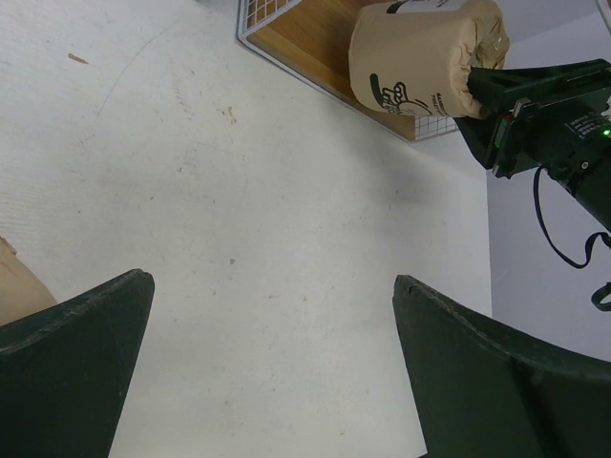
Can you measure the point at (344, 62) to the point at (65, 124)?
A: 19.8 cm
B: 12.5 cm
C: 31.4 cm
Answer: C
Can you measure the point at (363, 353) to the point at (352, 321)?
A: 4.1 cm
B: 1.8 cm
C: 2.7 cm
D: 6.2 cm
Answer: A
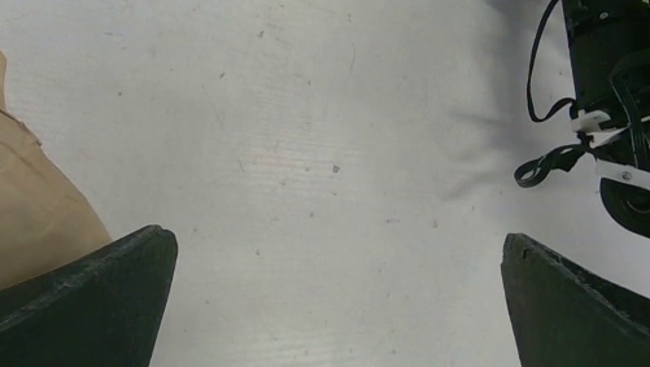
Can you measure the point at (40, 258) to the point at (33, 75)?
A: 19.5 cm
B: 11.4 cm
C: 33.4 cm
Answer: B
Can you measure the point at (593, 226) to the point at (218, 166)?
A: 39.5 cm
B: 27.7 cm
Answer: A
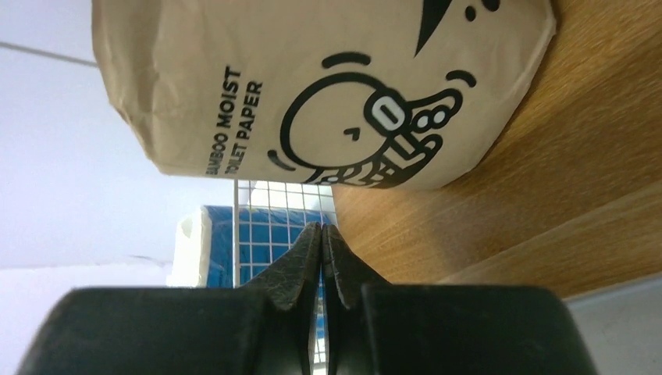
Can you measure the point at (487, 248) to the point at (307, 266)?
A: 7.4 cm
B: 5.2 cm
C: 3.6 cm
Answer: A
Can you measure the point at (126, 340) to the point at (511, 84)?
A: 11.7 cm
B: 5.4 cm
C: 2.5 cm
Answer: A
